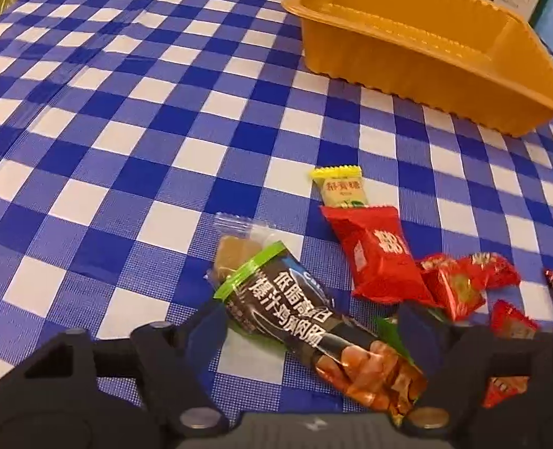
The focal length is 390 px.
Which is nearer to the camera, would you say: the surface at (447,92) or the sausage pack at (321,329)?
the sausage pack at (321,329)
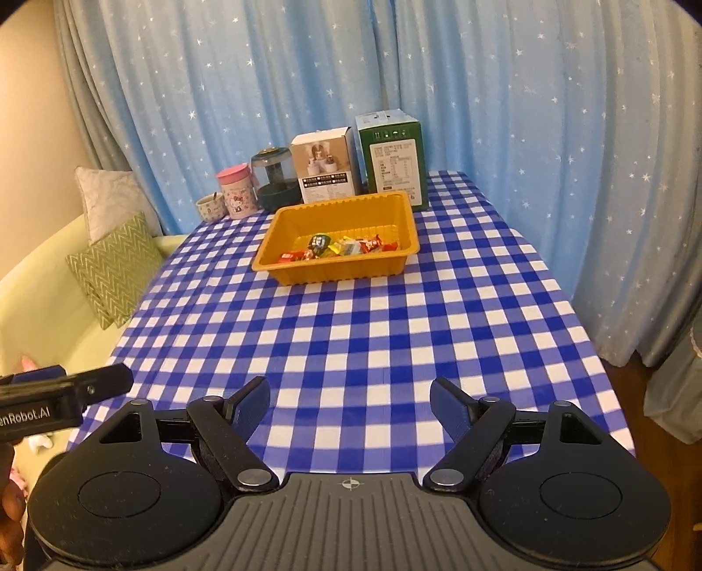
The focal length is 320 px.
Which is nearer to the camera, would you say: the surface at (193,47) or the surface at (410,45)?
the surface at (410,45)
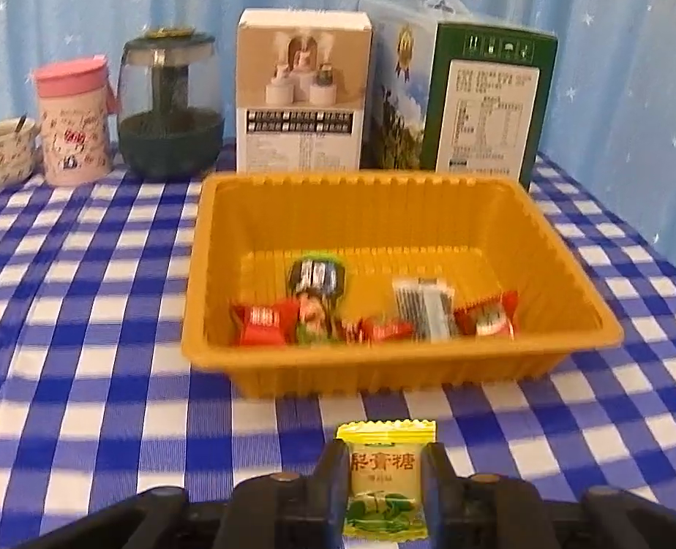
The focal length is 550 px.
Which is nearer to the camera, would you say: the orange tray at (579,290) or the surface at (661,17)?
the orange tray at (579,290)
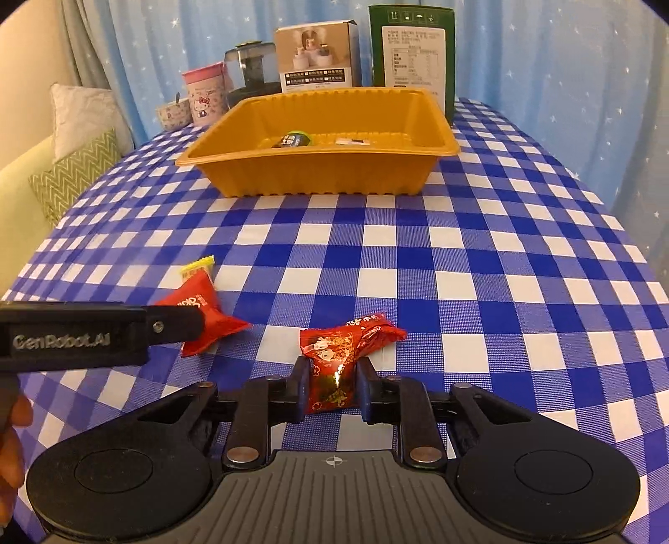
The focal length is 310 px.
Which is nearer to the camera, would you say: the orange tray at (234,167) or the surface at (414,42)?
the orange tray at (234,167)
